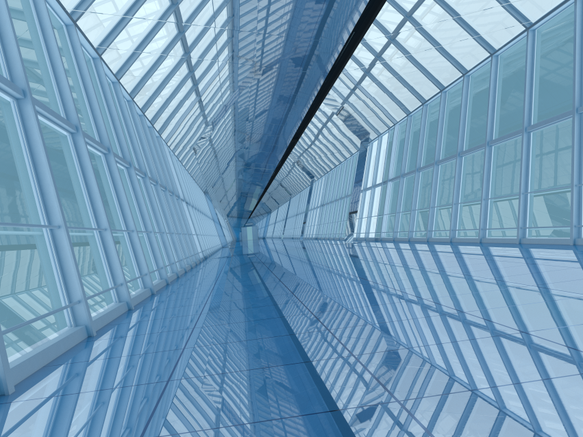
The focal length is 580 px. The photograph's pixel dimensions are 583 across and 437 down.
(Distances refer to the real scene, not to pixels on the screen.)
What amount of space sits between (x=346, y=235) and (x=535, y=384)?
77.1ft

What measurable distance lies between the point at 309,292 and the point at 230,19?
4.24 m

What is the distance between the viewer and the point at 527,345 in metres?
3.39

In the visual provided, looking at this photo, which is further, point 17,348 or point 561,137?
point 561,137

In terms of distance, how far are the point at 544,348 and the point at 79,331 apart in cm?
377

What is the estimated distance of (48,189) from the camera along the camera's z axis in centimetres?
568

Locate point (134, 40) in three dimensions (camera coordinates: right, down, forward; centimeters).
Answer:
(-291, -315, 1032)

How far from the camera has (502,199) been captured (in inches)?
1307

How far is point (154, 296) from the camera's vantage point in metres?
9.26

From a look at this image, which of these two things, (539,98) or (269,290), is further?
(539,98)

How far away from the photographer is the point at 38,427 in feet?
9.66

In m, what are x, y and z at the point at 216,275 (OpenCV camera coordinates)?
(-1.52, 1.07, 12.90)

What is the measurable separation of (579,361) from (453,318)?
1546 mm

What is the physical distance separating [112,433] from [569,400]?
69.4 inches

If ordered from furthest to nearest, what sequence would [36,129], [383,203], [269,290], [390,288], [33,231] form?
[383,203] > [33,231] > [269,290] > [390,288] > [36,129]

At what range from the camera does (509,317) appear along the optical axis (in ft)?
14.0

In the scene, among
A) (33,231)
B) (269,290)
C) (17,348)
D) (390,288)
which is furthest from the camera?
(17,348)

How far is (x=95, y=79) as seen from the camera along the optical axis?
81.8 ft

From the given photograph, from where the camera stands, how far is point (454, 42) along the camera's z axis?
37.9 feet

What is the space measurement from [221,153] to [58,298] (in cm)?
792

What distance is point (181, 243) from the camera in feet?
57.8

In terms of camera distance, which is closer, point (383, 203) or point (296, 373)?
point (296, 373)

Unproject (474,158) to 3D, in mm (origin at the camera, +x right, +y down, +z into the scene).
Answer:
(10521, -3308, 33941)
